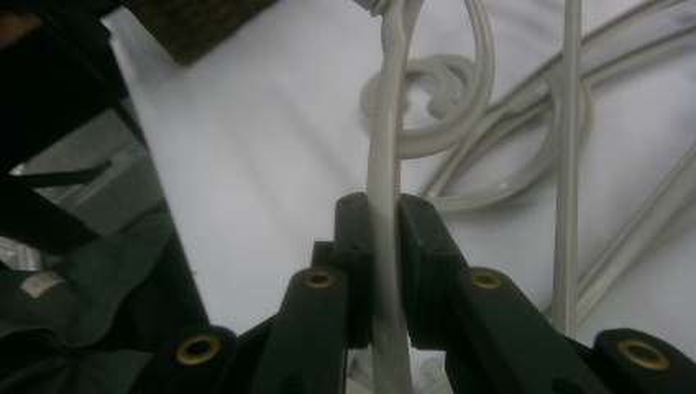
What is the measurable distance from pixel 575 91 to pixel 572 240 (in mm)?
91

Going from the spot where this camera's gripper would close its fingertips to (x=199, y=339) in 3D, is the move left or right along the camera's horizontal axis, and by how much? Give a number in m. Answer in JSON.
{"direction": "left", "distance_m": 0.033}

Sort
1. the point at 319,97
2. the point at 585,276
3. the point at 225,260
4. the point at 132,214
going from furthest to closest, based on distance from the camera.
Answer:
the point at 132,214 > the point at 319,97 > the point at 225,260 > the point at 585,276

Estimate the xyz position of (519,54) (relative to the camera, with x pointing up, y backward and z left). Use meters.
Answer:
(0.099, -0.247, -0.120)

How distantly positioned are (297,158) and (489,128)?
13.4cm

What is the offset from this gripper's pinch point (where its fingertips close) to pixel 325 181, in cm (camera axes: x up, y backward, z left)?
(1.7, -13.8, 2.4)

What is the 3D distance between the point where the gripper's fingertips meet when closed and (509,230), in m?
0.120

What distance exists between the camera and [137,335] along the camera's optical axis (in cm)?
31.7

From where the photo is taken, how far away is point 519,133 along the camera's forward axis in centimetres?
22.1

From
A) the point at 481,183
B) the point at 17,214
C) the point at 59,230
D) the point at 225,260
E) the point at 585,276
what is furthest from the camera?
the point at 59,230

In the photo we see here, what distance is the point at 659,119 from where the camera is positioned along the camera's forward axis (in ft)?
0.657

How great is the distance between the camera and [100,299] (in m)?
0.338

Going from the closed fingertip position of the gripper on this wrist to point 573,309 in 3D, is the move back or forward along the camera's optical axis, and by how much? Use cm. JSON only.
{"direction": "forward", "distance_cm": 5.5}

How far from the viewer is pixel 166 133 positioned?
0.323 m

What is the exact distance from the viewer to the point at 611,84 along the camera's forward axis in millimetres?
217

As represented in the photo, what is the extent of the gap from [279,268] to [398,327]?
6.28 inches

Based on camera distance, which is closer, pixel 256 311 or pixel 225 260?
pixel 256 311

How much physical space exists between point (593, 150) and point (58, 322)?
0.445 metres

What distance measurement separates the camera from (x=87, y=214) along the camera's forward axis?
1235mm

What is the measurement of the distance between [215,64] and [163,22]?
54 mm

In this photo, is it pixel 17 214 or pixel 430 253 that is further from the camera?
pixel 17 214

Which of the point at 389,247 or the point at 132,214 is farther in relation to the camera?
the point at 132,214

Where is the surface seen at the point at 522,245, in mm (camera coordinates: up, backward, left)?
(-26, -194, -96)

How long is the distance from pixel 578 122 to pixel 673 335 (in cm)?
11.5

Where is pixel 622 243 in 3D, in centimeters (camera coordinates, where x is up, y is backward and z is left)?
(-2.4, -17.9, -13.9)

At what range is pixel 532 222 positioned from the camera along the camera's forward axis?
197mm

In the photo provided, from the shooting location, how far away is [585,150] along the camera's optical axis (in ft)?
0.672
